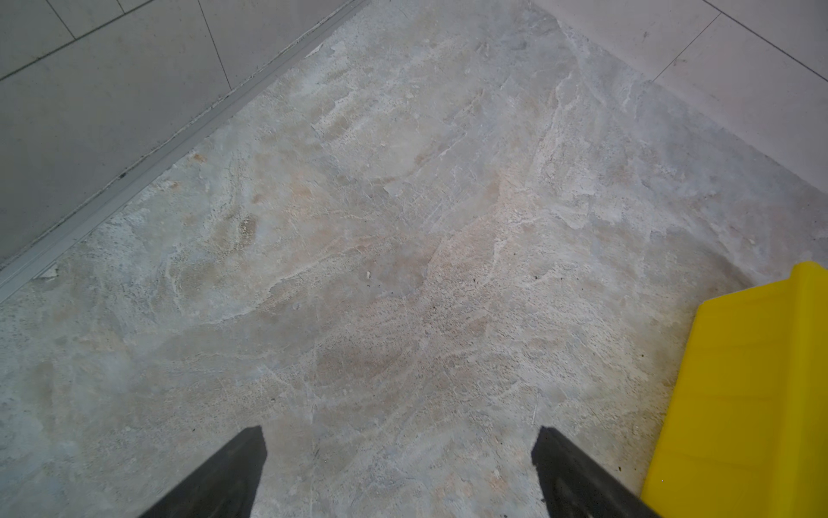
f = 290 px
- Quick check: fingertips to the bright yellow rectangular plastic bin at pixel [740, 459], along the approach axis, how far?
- Estimated 35 mm.
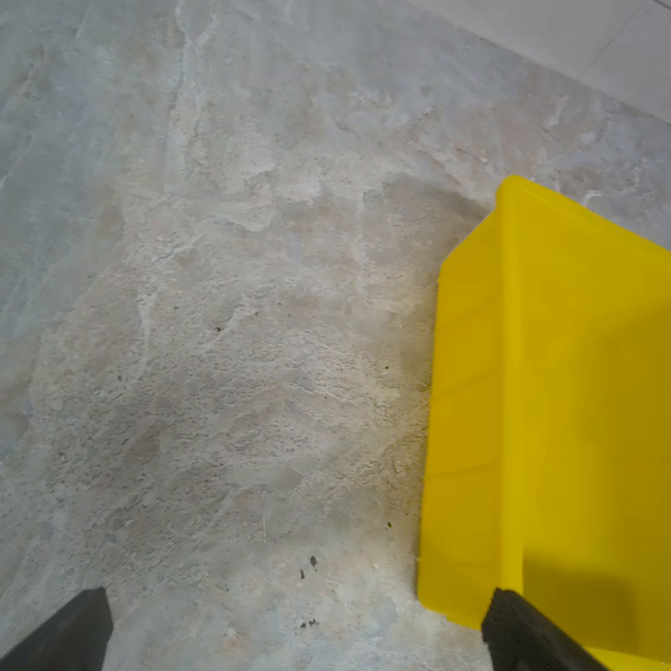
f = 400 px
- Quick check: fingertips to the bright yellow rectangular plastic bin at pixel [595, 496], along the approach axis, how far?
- Estimated 139 mm.
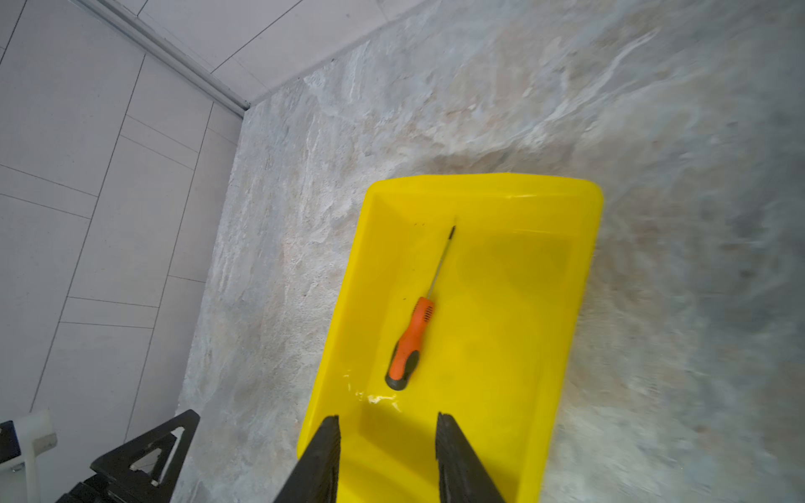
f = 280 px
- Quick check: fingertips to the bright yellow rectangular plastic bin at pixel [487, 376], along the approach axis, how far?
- Estimated 114 mm.
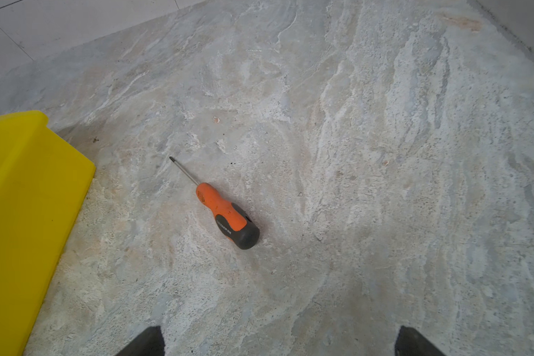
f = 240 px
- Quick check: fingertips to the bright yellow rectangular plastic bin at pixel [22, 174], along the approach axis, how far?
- Estimated 139 mm.
